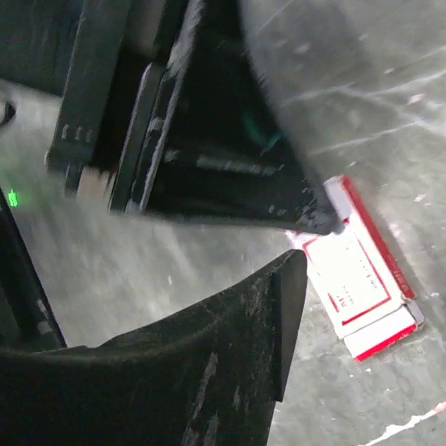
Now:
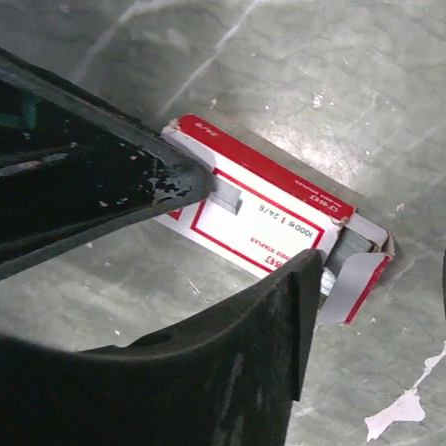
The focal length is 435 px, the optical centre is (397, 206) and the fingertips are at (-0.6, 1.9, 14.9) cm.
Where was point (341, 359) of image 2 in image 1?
[325, 389]
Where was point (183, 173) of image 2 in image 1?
[324, 213]
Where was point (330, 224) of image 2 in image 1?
[398, 297]
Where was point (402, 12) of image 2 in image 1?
out of view
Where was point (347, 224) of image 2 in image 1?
[408, 303]
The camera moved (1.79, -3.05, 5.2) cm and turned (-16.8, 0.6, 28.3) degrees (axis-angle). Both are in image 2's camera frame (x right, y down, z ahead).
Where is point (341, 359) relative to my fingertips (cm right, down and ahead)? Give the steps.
In image 1: (325, 389)
Lens distortion: small
Corrected for the turn = (325, 389) rotated by (16.8, -0.6, -28.3) degrees = (385, 268)
Parallax in y = 268 - 359 = -91 px
Pixels from centre = 268 - 206 = 62 px
Depth = (focal length · move down - pixels from centre · move ahead) / parallax = (435 · (-3.05) - 62 · 5.2) / (-91) = (-1326.75 - 322.4) / (-91) = -1649.15 / (-91) = 18.1 cm
Right of the camera = (x - centre x) · depth / focal length = (341 - 397) · 18.1 / 435 = -2.3 cm
Down from the camera = (y - centre y) · depth / focal length = (359 - 206) · 18.1 / 435 = 6.4 cm
Offset = (right, down, depth) - fingertips = (-2.3, 6.4, 18.1) - (-0.6, 1.9, 14.9) = (-1.7, 4.5, 3.2) cm
Between the fingers? no
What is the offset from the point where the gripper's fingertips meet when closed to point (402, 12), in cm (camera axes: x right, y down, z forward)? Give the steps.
In image 1: out of view, so can't triangulate
Depth by eye ≈ 13.6 cm
Right of the camera = (x - centre x) · depth / focal length = (402 - 397) · 13.6 / 435 = 0.2 cm
Down from the camera = (y - centre y) · depth / focal length = (12 - 206) · 13.6 / 435 = -6.1 cm
Offset = (right, down, depth) - fingertips = (0.2, -6.1, 13.6) - (-0.6, 1.9, 14.9) = (0.8, -8.0, -1.3) cm
Between the fingers? no
